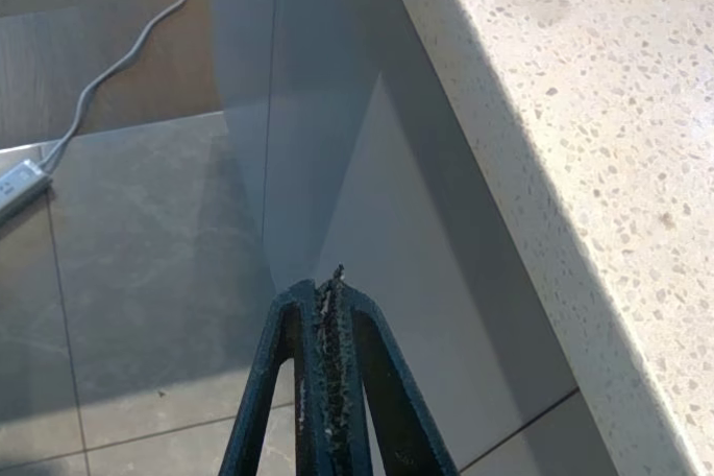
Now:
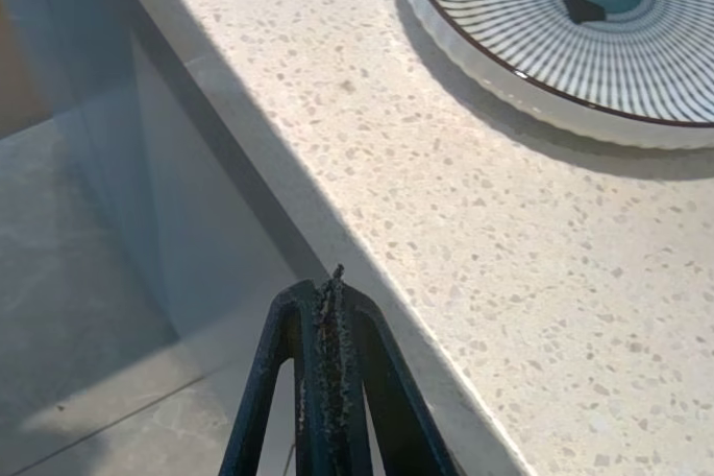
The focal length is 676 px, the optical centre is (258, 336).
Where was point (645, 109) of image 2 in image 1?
out of view
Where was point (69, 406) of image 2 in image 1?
[169, 394]
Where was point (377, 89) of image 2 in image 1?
[698, 230]
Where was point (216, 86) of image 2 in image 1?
[509, 178]
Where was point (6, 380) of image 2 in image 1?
[117, 353]
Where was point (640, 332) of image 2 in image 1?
out of view
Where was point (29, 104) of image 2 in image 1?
[201, 93]
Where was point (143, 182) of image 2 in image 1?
[317, 207]
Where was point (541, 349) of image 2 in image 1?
out of view
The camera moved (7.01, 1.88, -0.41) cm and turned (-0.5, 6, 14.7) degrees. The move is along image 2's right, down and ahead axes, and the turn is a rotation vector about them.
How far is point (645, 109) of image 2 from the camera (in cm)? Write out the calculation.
Match in image 1: out of view, so can't triangulate
Depth: about 22.1 cm
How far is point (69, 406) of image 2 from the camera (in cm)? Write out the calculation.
Match in image 1: (169, 394)
Lens distortion: small
Corrected for the turn = (169, 394) rotated by (0.5, -6, -14.7) degrees = (114, 419)
Disparity in x = 114 - 69 = 45 px
Pixels from centre = 114 - 258 = -144 px
Depth = (focal length * move right - pixels from centre * move ahead) / disparity = (676 * 7.01 - (-144) * (-0.41)) / 45 = (4738.76 - 59.04) / 45 = 4679.72 / 45 = 104.0 cm
